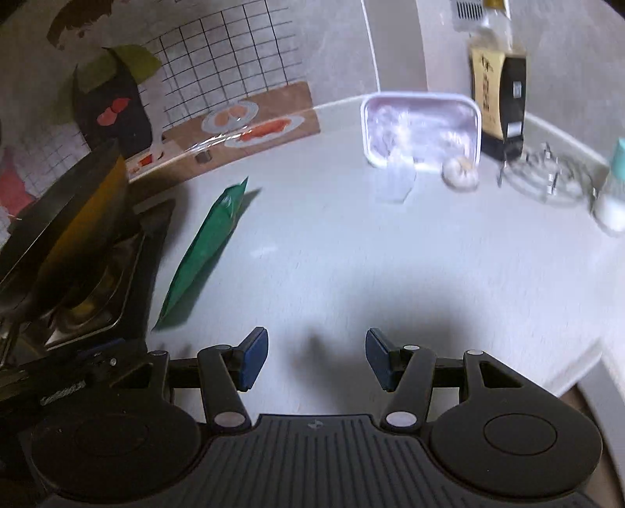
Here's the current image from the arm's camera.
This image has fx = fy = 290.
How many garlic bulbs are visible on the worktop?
There is one garlic bulb on the worktop.
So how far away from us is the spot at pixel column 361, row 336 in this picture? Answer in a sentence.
The depth is 24.4 centimeters.
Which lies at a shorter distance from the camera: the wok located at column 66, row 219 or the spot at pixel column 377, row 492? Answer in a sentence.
It's the spot at pixel column 377, row 492.
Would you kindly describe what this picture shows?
The picture shows a pale kitchen worktop with a green wrapper, a white tray holding clear plastic, a garlic bulb and a dark-labelled bottle, with a wok on a stove to the left and a black two-sided gripper in the foreground.
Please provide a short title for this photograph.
Kitchen Worktop Before a Gripper
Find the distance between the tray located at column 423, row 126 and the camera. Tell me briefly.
Roughly 37.6 centimeters.
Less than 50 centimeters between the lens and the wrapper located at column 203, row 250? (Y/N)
Y
